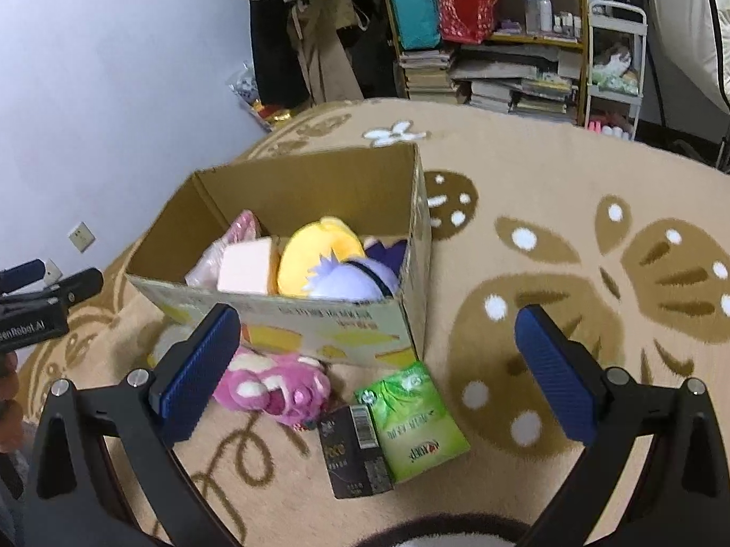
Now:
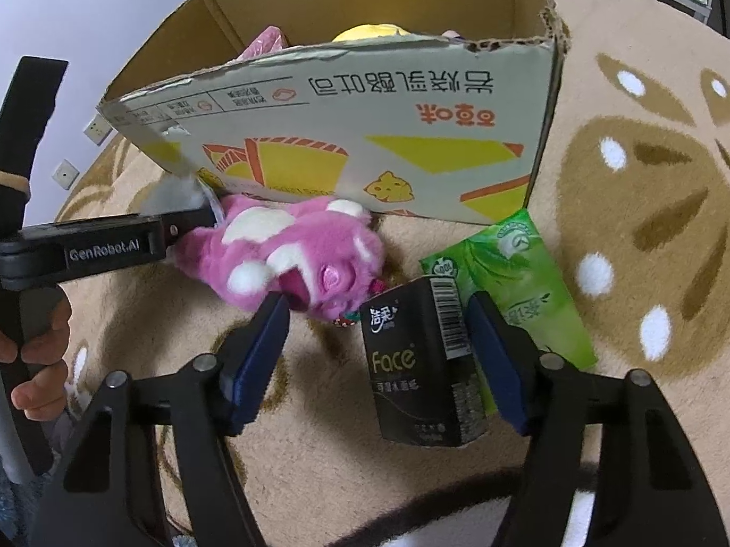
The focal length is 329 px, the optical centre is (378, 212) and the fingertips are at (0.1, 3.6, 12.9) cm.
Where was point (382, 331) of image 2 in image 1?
[327, 434]
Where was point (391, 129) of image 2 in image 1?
[324, 328]
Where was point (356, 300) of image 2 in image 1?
[312, 412]
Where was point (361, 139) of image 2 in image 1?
[309, 331]
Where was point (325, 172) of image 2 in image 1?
[290, 342]
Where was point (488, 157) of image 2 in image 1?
[381, 340]
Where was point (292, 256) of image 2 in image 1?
[277, 382]
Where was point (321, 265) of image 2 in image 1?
[293, 389]
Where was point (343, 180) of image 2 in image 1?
[303, 346]
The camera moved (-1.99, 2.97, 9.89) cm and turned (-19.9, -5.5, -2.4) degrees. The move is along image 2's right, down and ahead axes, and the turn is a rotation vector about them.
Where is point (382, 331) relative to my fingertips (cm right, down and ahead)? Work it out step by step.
Match in image 1: (327, 434)
Lens distortion: too large to triangulate
Estimated depth ≈ 12.2 cm
Right of the camera ≈ 0.1 cm
Down from the camera ≈ 4.6 cm
Offset = (right, down, depth) - fingertips = (0.1, 4.6, 12.2) - (0.1, 3.6, 12.9) = (0.0, 1.0, -0.7) cm
Would closing now pinch that exact spot? yes
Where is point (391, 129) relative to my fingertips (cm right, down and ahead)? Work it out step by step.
Match in image 1: (324, 328)
Lens distortion: too large to triangulate
Estimated depth ≈ 11.3 cm
Right of the camera = (x - centre x) × depth / focal length = (391 - 378) × 11.3 / 329 = 0.4 cm
Down from the camera = (y - centre y) × depth / focal length = (129 - 212) × 11.3 / 329 = -2.9 cm
Offset = (right, down, depth) - fingertips = (0.4, -2.9, 11.3) - (0.1, 3.6, 12.9) = (0.3, -6.5, -1.6) cm
Would closing now pinch that exact spot? no
